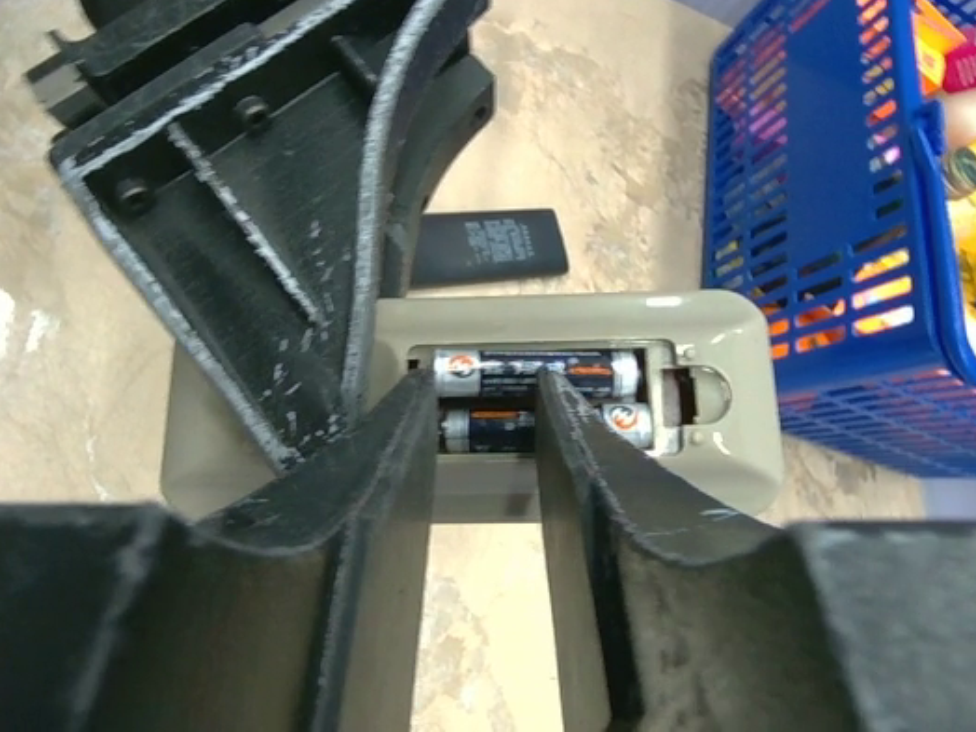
In the pointing direction, the distance still to close between the jaws and the blue basket at (824, 187) is 254 mm.
In this image, the blue basket at (824, 187) sits on the gripper's right.
With respect to the gripper tips, the lateral displacement of the battery at (464, 373) is 4 mm to the left.
